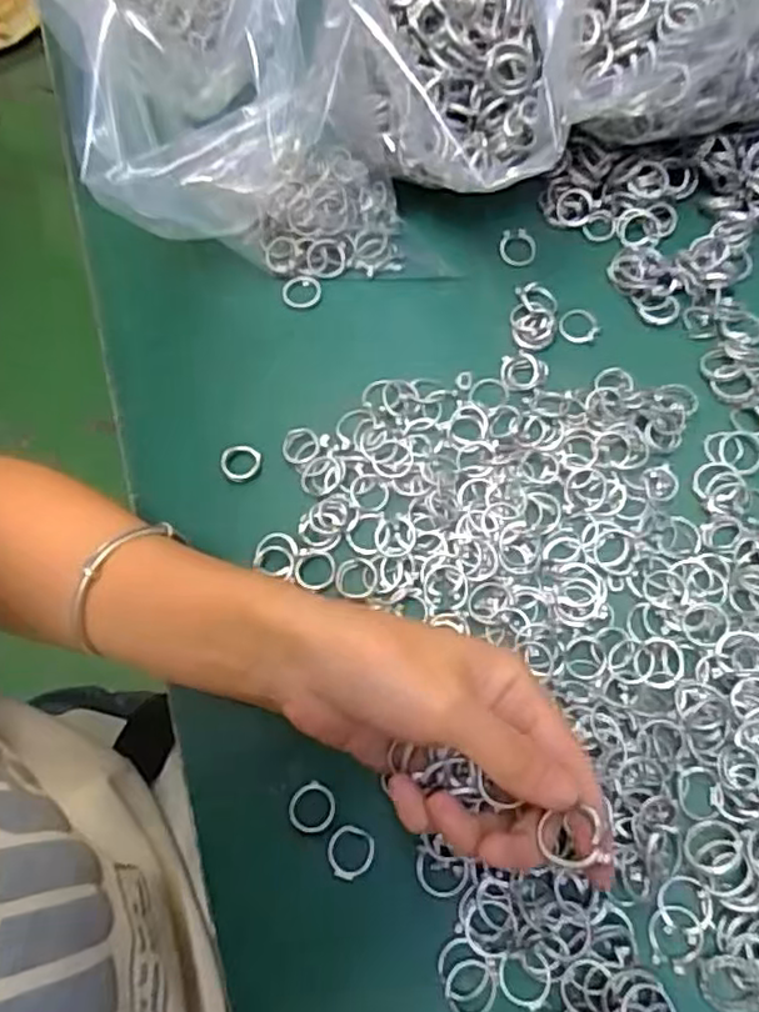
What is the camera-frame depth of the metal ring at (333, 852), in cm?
32.4
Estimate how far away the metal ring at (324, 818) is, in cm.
33.1
